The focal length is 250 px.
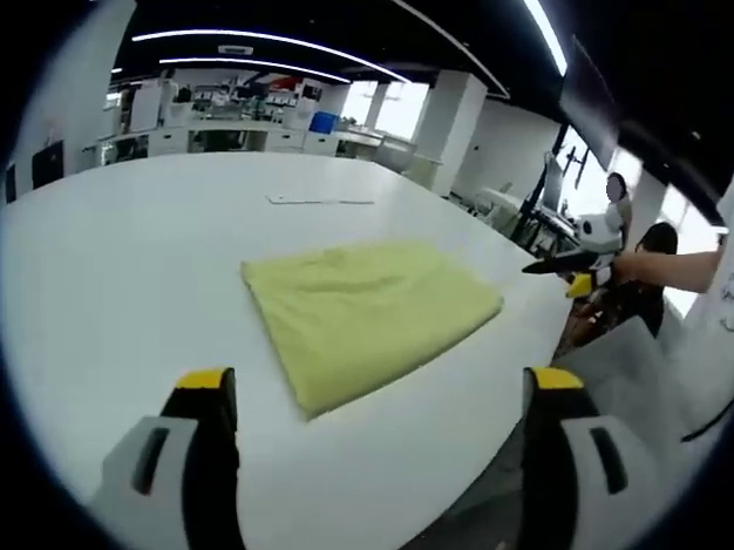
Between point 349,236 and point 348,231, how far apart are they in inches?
0.86

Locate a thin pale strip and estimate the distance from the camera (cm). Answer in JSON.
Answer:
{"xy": [319, 201], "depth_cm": 57.4}

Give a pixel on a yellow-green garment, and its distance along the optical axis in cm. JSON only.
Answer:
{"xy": [366, 314], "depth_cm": 29.8}

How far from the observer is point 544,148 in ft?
11.039

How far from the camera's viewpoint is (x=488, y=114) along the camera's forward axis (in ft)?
13.105

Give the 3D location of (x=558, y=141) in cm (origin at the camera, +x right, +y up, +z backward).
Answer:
(81.0, 56.4, -69.5)

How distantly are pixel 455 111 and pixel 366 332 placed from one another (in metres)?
4.595

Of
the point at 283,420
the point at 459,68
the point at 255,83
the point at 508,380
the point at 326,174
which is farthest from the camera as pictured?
the point at 255,83

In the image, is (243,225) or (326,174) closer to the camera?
(243,225)

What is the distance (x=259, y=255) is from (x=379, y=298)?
186 mm

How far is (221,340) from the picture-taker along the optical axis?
211 mm

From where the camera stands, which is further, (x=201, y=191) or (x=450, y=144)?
(x=450, y=144)

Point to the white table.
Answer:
[131,250]

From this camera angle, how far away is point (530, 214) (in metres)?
0.887

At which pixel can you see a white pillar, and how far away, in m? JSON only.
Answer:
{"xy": [448, 121], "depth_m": 3.627}

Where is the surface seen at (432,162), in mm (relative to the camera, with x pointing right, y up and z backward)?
(1042, 1816, -3609)

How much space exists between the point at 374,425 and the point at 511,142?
213.80 inches

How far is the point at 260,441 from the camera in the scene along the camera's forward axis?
149 millimetres

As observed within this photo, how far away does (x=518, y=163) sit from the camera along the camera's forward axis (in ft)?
12.660

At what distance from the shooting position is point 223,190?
504 millimetres

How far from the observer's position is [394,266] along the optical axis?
0.408m
